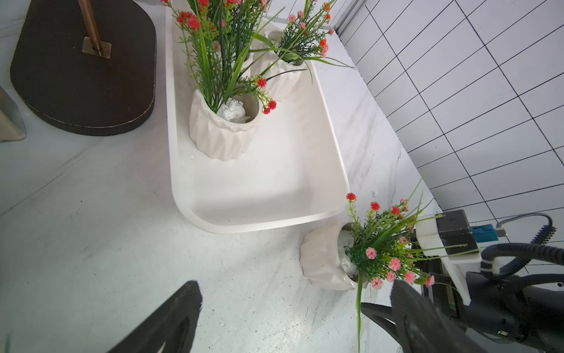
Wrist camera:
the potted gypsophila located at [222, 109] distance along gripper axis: 0.202 meters
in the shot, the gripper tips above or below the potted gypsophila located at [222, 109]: below
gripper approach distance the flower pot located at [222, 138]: 0.185 meters
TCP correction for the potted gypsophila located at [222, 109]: left 0.088 meters; up 0.045 meters
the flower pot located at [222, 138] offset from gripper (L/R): left 0.087 meters
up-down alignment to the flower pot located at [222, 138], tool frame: up 0.014 meters
